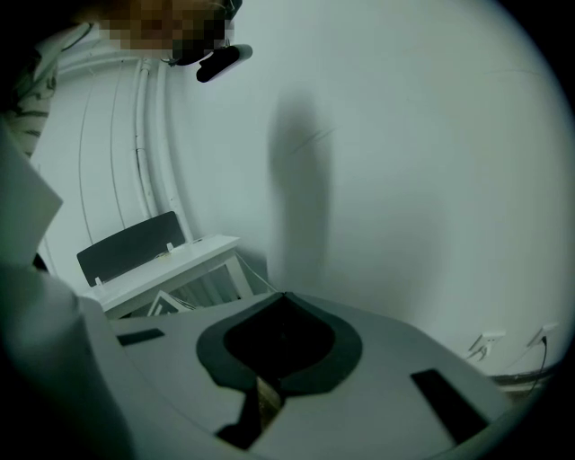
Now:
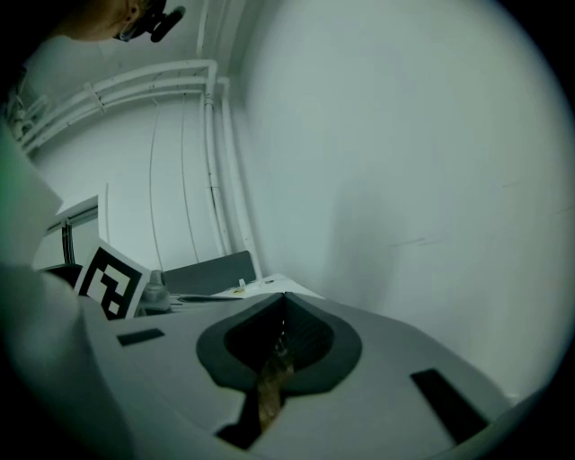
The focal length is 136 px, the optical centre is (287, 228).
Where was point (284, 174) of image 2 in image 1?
[205, 123]
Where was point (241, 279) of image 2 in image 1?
[168, 243]
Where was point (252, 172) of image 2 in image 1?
[181, 131]
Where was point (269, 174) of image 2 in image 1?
[195, 129]
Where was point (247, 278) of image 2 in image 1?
[176, 242]
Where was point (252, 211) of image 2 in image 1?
[181, 171]
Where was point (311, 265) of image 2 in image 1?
[234, 214]
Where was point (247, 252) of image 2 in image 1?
[173, 213]
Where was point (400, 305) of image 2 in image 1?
[318, 229]
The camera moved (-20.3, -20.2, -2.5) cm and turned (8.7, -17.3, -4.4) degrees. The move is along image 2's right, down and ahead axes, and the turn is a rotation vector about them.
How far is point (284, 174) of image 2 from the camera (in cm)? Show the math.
Match in image 1: (205, 123)
Lens distortion: too large to triangulate
Depth by eye ≈ 84.8 cm
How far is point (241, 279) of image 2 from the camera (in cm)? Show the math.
Match in image 1: (168, 243)
Lens distortion: too large to triangulate
Depth by eye ≈ 93.3 cm
